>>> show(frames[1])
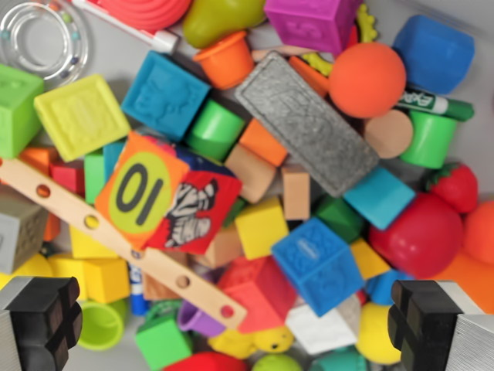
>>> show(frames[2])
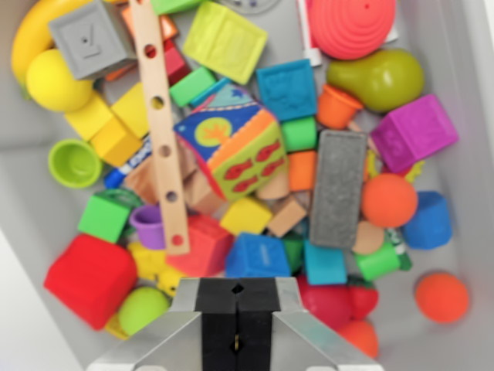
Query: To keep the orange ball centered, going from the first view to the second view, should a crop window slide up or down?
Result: down
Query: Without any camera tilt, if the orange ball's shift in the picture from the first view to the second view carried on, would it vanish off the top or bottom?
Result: bottom
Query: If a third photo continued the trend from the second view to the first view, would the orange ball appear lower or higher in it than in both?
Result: higher
